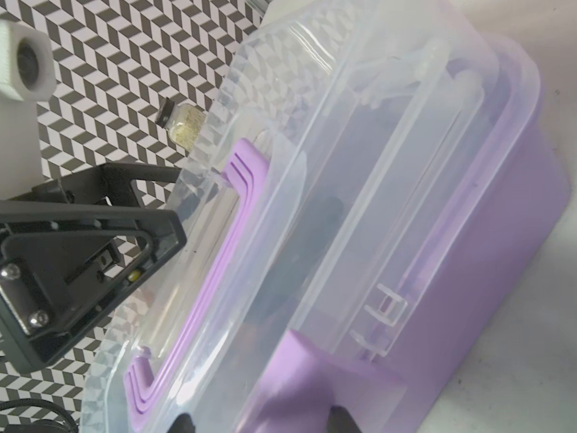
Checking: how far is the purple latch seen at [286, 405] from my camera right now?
0.088m

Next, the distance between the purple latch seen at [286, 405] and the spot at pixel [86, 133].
0.623m

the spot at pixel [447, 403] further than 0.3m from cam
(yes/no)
no

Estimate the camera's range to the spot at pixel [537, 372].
0.149m

